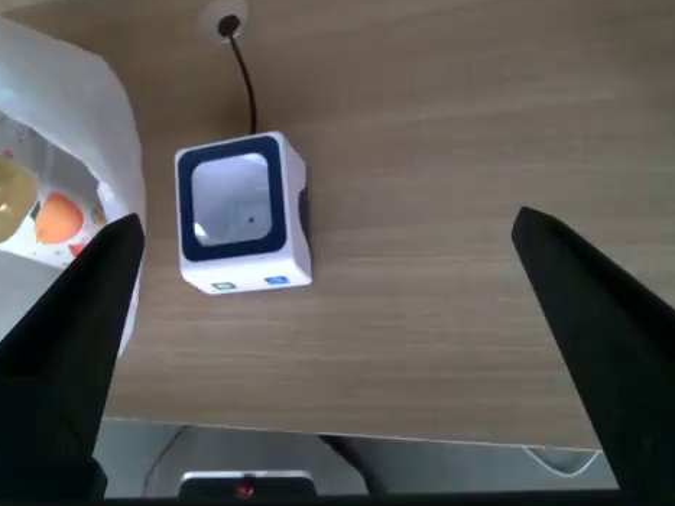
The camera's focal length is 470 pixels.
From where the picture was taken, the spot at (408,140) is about 408 mm away.
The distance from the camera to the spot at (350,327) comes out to 374 mm.
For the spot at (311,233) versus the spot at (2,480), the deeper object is the spot at (311,233).
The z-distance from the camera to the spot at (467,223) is 379 mm.
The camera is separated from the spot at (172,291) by 411 mm.
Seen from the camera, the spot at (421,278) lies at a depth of 375 mm.
